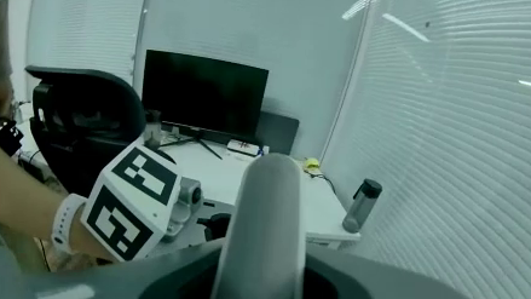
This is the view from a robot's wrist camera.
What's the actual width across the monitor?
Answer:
About 328 mm
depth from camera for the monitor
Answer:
About 807 mm
